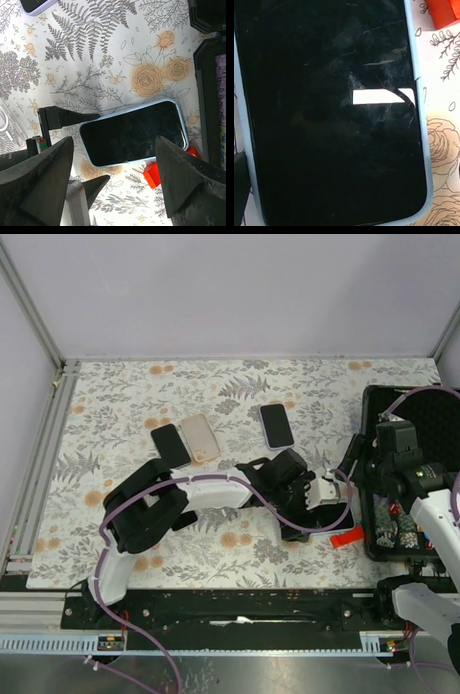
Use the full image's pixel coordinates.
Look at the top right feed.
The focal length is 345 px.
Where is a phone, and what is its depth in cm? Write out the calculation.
Location: (329, 83)
Endpoints: (237, 85), (417, 61)
Size in the image = sqrt((417 - 237)**2 + (85 - 61)**2) = 182 px
True size ~ 7.5 cm
Depth = focal length * true size / size in the image = 345 * 7.5 / 182 = 14.2 cm
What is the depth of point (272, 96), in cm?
13.9
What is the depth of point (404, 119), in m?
0.15
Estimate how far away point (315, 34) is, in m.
0.14
